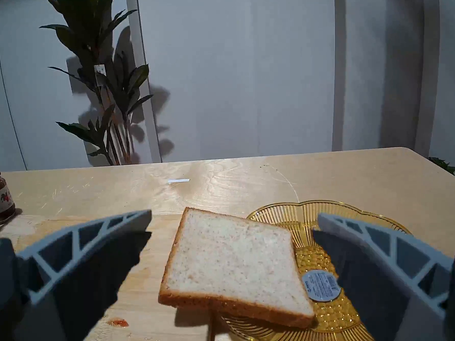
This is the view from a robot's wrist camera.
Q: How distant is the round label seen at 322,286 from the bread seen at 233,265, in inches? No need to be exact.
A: approx 4 in
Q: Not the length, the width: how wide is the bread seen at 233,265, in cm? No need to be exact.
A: Something like 13 cm.
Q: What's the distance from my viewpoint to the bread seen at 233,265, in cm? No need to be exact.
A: The bread seen at 233,265 sits about 22 cm away.
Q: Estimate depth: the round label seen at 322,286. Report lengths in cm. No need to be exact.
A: Looks like 23 cm.
